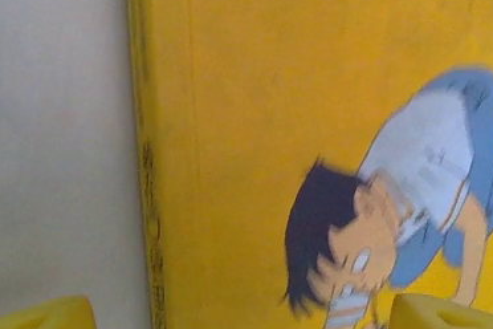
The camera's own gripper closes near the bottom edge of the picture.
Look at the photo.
lateral move to align with the yellow book seen at (365, 208) (inches): right 1.2
TCP advance needed to reach the yellow book seen at (365, 208) (inches): 1.4
